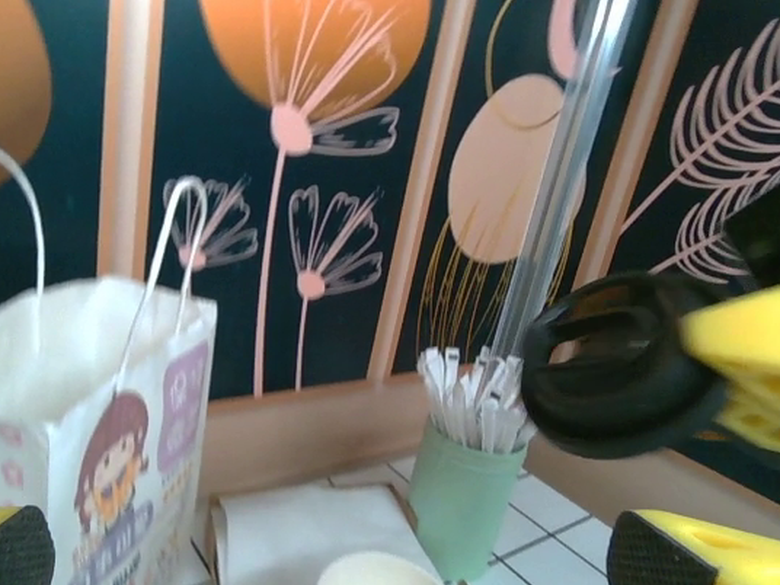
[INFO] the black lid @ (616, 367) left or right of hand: right
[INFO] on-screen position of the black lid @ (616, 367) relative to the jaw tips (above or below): above
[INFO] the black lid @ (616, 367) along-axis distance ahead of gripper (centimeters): 12.1
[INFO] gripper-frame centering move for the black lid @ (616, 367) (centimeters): right: 11.1; down: 3.9
